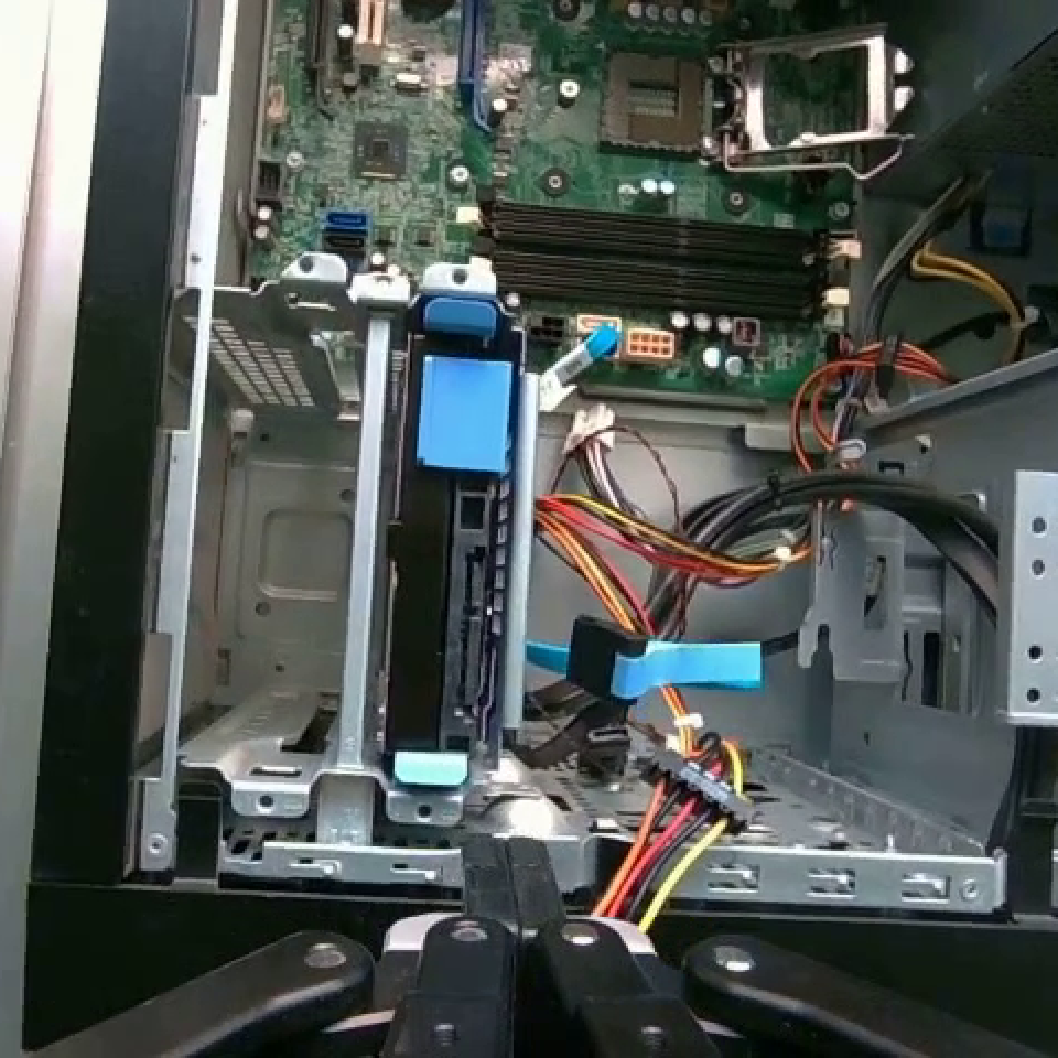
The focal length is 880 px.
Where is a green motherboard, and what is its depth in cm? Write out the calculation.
Position in the image: (523, 133)
Opposite edges: (254, 200), (854, 200)
Size in the image = 854 - 254 = 600 px
Physical size ~ 24.5 cm
Depth = focal length * physical size / size in the image = 880 * 24.5 / 600 = 35.9 cm
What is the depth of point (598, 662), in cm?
16.7
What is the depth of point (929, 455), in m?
0.30
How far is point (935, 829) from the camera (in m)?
0.23
